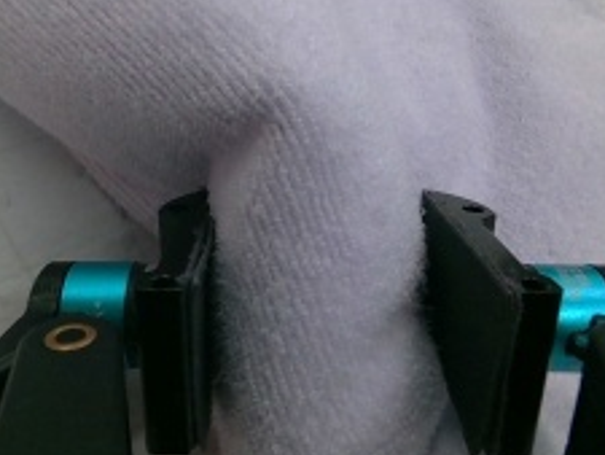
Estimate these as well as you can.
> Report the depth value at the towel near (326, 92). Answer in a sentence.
The image puts the towel near (326, 92) at a depth of 0.084 meters.
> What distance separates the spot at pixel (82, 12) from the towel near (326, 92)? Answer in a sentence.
As the crow flies, the spot at pixel (82, 12) to the towel near (326, 92) is 0.036 meters.
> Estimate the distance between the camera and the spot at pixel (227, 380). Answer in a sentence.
Along the camera's viewing axis, the spot at pixel (227, 380) is 0.079 meters out.
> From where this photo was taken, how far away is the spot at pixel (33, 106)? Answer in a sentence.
The spot at pixel (33, 106) has a depth from the camera of 0.083 meters.
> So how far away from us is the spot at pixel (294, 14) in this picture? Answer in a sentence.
The camera sees the spot at pixel (294, 14) at a depth of 0.086 meters.
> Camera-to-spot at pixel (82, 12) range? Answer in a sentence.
The spot at pixel (82, 12) is at a depth of 0.076 meters.
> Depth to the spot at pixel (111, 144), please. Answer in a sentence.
Looking through the camera, the spot at pixel (111, 144) is about 0.085 meters away.
